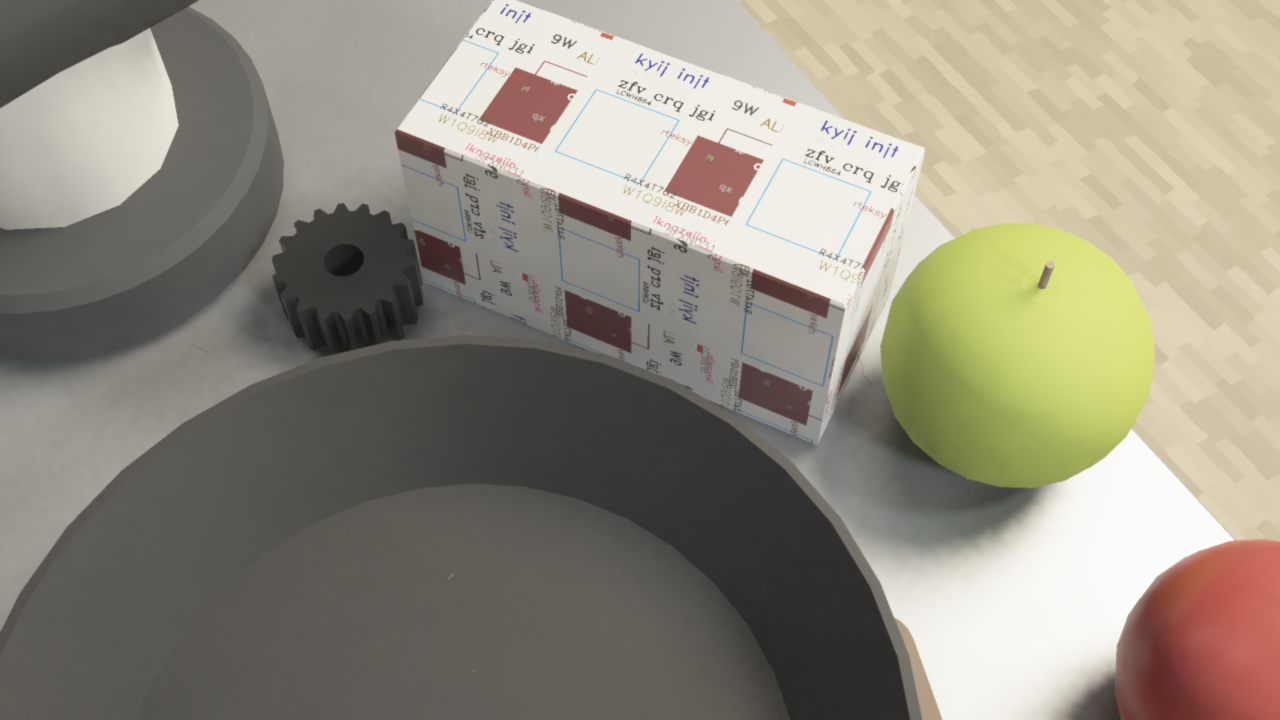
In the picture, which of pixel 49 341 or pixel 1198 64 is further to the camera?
pixel 1198 64

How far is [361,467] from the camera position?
0.46 m

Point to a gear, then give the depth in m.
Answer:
[348,279], 0.488 m

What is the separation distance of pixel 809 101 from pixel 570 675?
23.2 centimetres

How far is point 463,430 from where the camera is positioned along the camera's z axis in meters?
0.46

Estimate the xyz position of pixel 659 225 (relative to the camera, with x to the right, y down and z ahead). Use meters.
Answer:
(0.005, -0.037, 0.430)

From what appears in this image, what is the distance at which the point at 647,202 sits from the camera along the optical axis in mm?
435

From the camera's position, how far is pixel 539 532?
1.509 ft

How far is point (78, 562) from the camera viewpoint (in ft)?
1.36

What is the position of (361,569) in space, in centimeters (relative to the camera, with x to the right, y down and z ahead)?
(-8.2, 6.1, 45.3)

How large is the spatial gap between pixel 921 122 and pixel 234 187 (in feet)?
4.12

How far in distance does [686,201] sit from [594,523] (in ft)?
0.33

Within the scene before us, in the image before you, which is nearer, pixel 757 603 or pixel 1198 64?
pixel 757 603

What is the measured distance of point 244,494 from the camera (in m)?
0.45

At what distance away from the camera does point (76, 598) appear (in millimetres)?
415

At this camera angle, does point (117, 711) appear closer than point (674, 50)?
Yes

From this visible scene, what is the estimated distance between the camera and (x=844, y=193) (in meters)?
0.44

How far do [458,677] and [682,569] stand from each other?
0.235 feet
